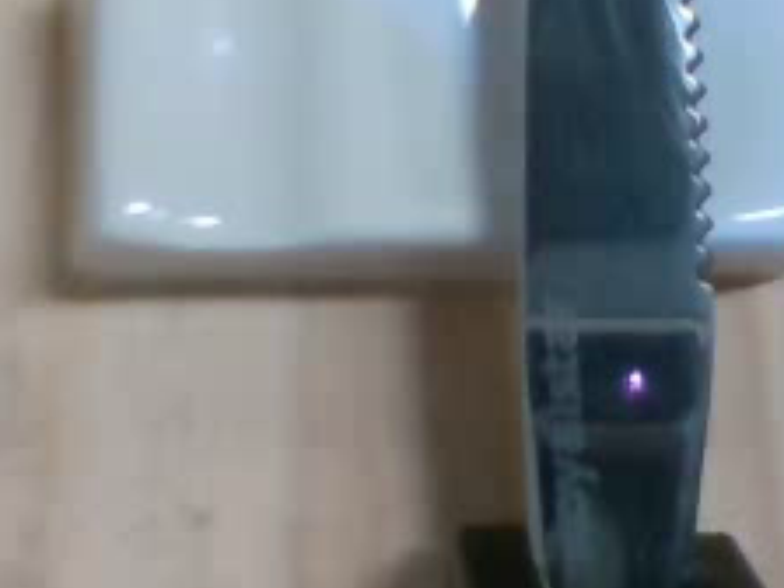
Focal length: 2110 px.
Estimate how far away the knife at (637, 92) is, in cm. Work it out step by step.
Real size ≈ 1.5 cm
Endpoints: (526, 92), (705, 92)
Apparent size = 705 − 526 = 179 px
Depth = focal length × real size ÷ apparent size = 2110 × 1.5 ÷ 179 = 17.7 cm
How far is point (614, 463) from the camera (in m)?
0.176
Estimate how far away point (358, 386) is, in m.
0.214
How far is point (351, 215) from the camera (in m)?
0.203
